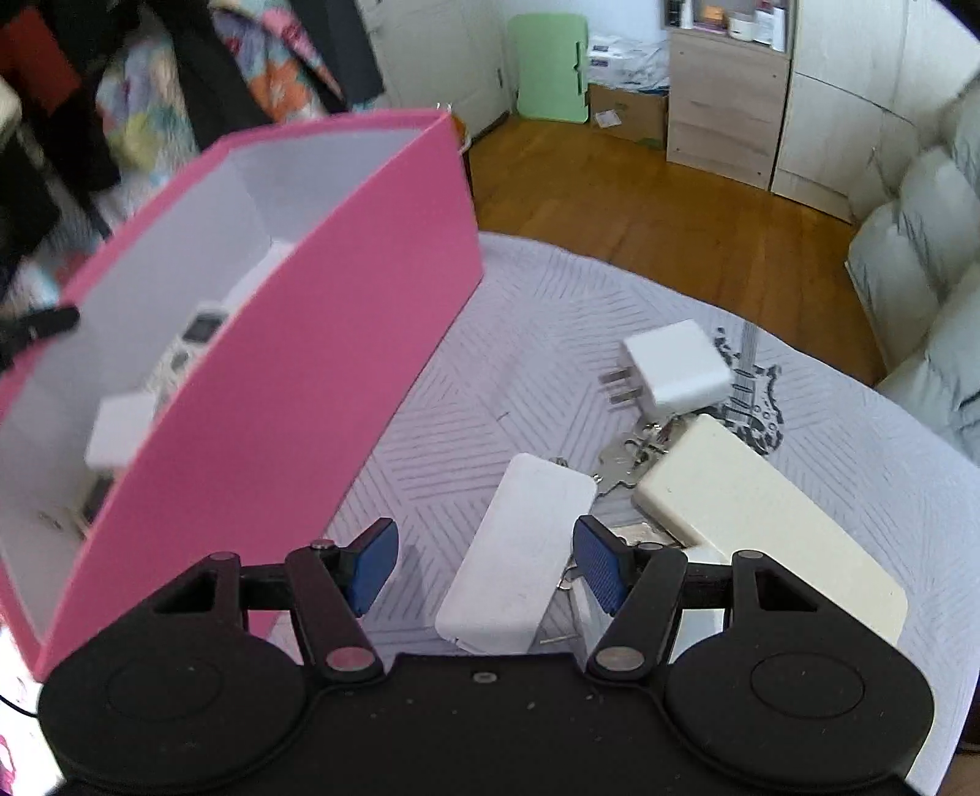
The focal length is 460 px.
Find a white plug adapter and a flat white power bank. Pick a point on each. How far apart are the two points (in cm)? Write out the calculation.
White plug adapter: at (674, 368), depth ≈ 18.9 cm
Flat white power bank: at (521, 558), depth ≈ 18.5 cm
Offset across the image ≈ 10.6 cm
Depth offset = 18.9 − 18.5 = 0.4 cm
Distance = √(offset across the image² + depth offset²) = √(10.6² + 0.4²) = 10.6 cm
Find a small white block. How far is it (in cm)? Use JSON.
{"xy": [120, 432], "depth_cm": 20.3}
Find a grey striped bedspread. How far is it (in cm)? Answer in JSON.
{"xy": [539, 343], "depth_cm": 23.6}
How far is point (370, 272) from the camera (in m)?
0.174
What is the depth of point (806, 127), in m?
1.054
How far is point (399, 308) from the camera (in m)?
0.201
